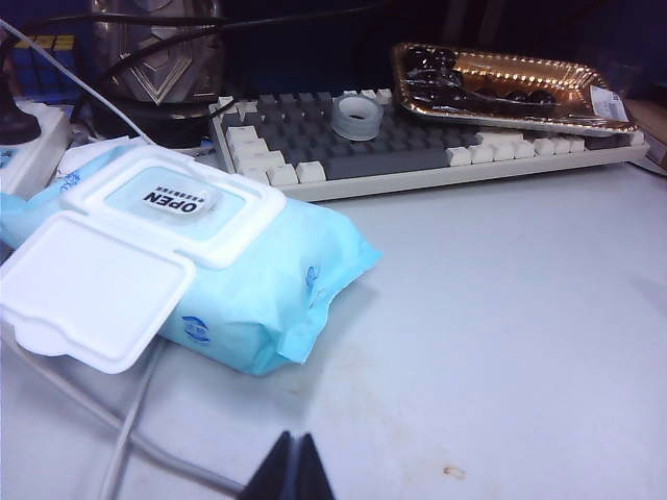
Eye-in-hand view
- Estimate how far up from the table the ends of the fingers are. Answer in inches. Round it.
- ~5 in
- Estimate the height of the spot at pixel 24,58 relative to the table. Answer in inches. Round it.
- ~2 in
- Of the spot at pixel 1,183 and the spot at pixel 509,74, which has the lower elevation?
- the spot at pixel 1,183
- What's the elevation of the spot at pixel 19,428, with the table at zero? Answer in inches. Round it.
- ~0 in
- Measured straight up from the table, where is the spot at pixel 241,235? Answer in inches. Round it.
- ~2 in
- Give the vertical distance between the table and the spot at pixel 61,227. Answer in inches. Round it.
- ~2 in
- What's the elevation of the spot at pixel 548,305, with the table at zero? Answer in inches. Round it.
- ~0 in
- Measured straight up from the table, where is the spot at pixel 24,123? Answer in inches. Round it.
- ~2 in
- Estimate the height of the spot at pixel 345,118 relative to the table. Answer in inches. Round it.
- ~2 in
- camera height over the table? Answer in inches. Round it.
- ~9 in
